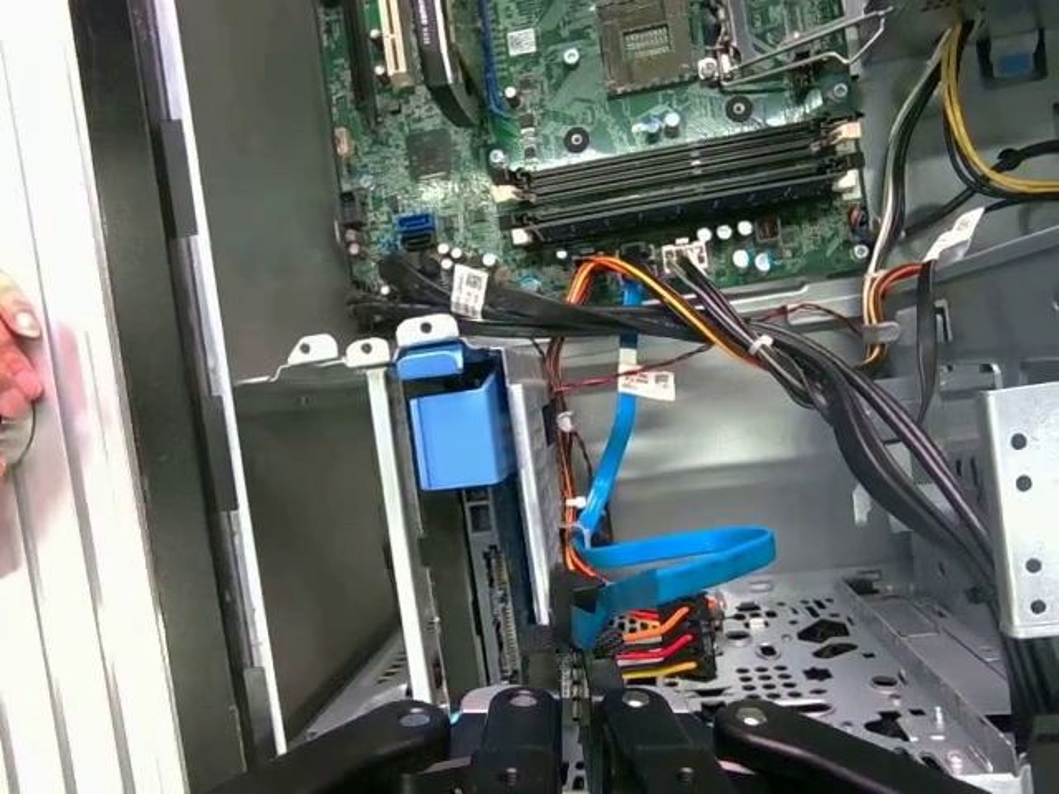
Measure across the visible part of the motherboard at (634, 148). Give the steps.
Actual size ≈ 24.3 cm
Edge pixels: (336, 148), (857, 148)
Size in pixels = 857 − 336 = 521 px
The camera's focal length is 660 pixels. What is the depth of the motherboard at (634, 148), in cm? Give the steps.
Depth = focal length × actual size / size in pixels = 660 × 24.3 / 521 = 30.8 cm
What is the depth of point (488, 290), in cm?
25.0
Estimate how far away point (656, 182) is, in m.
0.299
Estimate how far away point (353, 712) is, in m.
0.215
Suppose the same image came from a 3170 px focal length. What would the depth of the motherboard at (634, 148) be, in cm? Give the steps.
Depth = focal length × actual size / size in pixels = 3170 × 24.3 / 521 = 147.9 cm
